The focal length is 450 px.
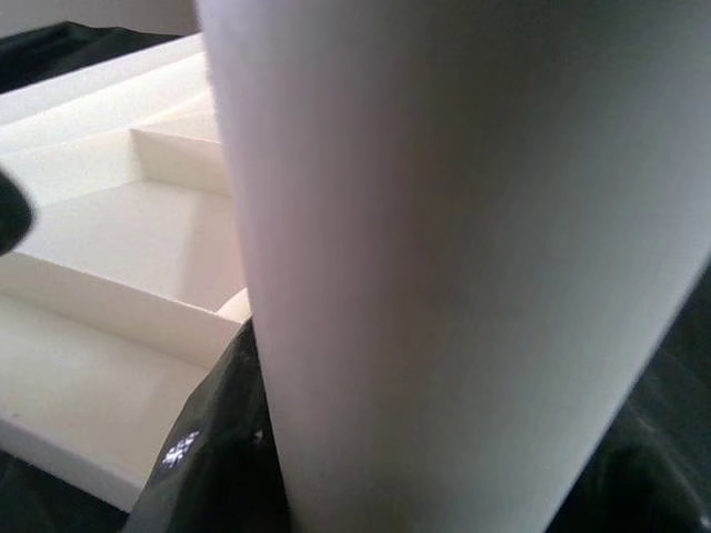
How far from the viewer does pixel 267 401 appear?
0.06 m

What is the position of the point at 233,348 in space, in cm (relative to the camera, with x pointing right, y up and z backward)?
(-1.8, -1.3, -6.7)

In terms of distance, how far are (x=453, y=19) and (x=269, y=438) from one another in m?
0.05

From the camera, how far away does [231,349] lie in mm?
67

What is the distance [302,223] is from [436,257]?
0.02 meters

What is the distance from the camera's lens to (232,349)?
0.07 m

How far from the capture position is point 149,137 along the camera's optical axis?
29.0 centimetres

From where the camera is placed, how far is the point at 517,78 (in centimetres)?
4.3

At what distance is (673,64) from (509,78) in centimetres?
1.6

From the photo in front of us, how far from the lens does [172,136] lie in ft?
0.93

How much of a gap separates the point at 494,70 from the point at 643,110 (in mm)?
16

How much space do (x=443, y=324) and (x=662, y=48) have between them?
0.04 m

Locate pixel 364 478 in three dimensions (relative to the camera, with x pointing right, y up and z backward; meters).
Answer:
(0.001, -0.027, -0.056)

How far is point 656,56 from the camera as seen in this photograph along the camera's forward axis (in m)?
0.04

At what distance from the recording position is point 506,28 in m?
0.04

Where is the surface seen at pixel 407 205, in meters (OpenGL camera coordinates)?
(0.005, 0.006, -0.048)

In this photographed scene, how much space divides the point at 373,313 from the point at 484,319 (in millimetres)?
13

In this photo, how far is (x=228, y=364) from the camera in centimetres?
6.4
